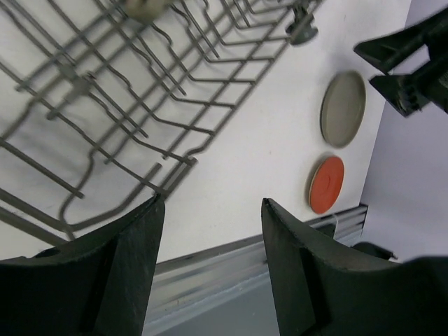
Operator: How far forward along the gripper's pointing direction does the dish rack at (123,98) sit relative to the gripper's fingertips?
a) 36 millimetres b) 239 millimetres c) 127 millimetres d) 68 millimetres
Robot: c
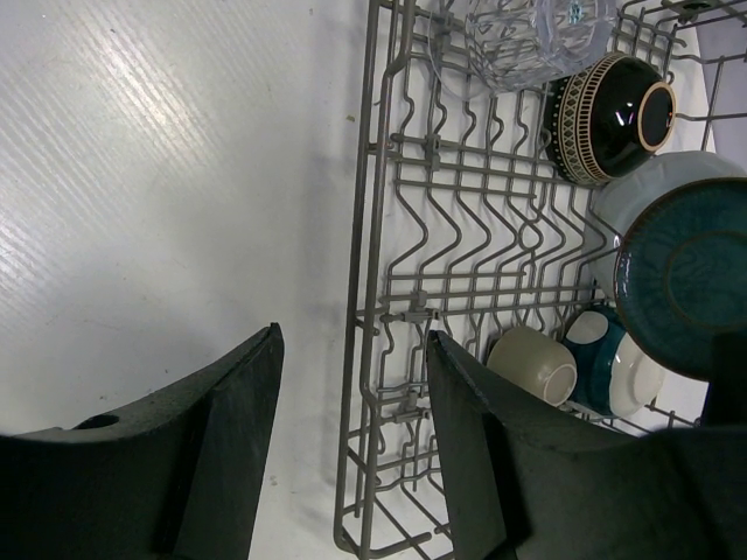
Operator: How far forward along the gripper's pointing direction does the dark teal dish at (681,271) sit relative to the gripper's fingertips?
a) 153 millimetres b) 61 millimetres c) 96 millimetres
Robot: a
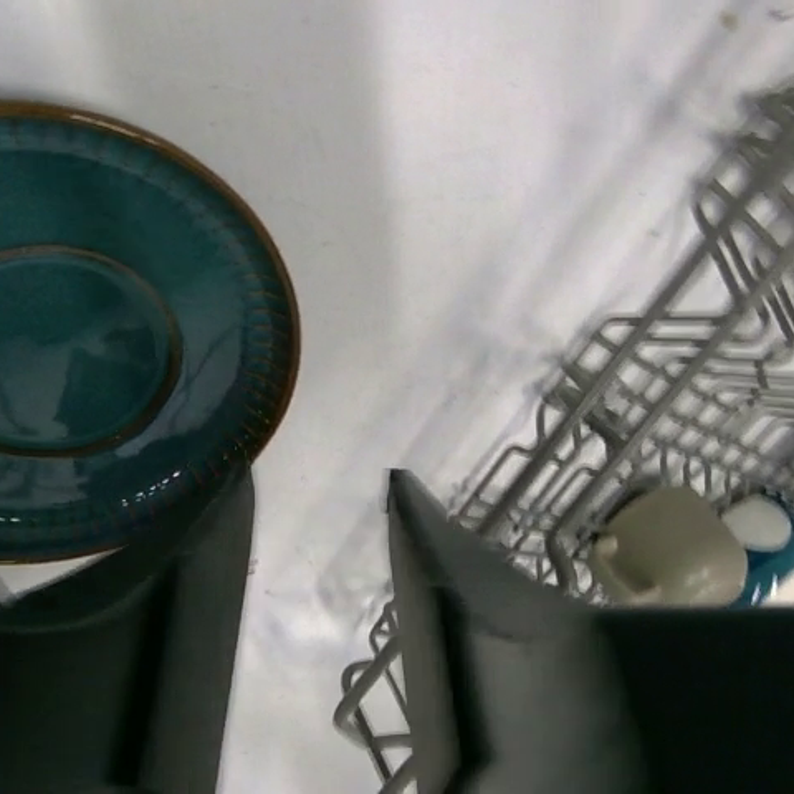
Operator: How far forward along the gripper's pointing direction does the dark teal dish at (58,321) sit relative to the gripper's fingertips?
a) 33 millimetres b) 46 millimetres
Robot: b
